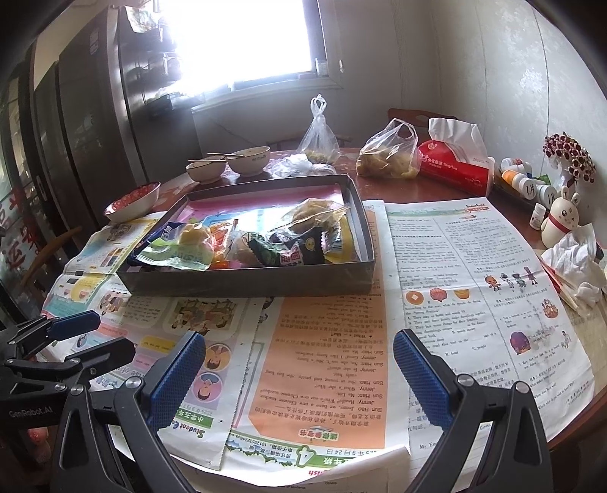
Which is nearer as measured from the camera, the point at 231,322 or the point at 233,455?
the point at 233,455

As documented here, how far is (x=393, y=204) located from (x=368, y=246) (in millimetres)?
171

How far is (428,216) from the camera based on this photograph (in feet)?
1.03

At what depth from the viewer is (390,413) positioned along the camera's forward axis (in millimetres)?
130

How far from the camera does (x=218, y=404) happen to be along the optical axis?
147 mm

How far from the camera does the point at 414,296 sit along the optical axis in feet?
0.68

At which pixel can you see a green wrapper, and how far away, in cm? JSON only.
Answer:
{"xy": [178, 256], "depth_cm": 22.0}

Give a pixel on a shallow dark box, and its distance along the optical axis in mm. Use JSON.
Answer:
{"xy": [247, 283], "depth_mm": 214}

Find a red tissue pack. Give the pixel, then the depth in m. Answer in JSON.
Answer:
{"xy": [455, 167], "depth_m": 0.370}

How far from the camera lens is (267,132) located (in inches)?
48.29

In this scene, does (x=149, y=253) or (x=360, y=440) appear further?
(x=149, y=253)

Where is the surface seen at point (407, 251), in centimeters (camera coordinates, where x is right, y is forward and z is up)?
(12.8, 25.9, 1.7)

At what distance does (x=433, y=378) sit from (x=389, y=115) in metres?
1.25

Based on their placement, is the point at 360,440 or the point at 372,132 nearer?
the point at 360,440

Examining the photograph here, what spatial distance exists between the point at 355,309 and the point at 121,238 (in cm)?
48.2

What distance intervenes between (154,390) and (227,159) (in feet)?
1.85

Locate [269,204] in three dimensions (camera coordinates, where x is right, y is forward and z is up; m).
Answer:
(-0.050, 0.364, 0.098)

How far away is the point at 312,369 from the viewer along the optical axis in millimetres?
166

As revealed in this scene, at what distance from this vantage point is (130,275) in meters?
0.22

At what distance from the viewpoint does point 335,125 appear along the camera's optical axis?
1173 millimetres
